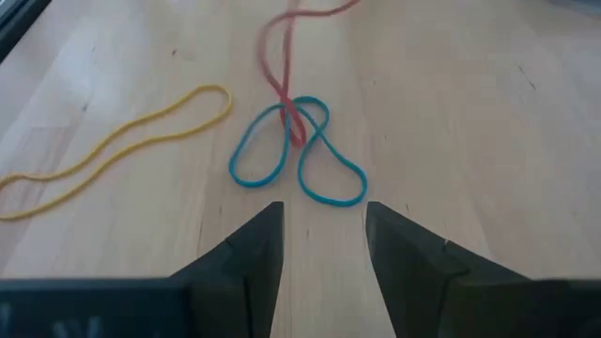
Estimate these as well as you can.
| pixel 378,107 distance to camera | 7.6 inches. |
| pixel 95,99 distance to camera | 8.3 inches. |
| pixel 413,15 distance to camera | 9.8 inches. |
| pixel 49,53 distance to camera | 9.7 inches. |
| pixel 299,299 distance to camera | 5.2 inches. |
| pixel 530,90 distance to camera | 7.7 inches. |
